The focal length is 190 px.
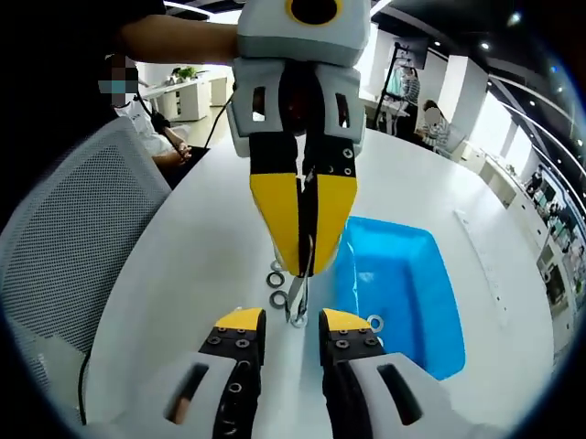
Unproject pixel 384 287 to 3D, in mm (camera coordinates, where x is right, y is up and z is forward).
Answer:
(102, -73, 195)

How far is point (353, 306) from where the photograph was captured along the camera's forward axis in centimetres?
13.2

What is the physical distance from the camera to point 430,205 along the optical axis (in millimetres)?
338

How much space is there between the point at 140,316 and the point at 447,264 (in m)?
0.409

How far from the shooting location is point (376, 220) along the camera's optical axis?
19.5 cm

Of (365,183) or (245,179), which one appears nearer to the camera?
(245,179)

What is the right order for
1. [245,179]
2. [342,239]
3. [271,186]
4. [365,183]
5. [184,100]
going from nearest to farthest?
[271,186]
[342,239]
[245,179]
[365,183]
[184,100]

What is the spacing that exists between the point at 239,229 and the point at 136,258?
142 millimetres

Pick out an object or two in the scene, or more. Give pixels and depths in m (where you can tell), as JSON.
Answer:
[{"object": "table washers", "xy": [275, 278], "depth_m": 0.193}, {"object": "tweezers", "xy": [303, 297]}]

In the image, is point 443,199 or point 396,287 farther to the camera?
point 443,199

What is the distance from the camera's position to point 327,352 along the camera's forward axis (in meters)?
0.068

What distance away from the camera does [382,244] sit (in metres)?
0.211

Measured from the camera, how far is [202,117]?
276.8cm

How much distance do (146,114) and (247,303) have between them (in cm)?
95.8

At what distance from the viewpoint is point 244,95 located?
8.5 centimetres

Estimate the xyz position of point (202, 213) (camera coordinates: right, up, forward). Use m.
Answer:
(-0.125, 0.014, 0.243)

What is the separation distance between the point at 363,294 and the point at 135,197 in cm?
33.0

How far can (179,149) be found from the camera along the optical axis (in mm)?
707
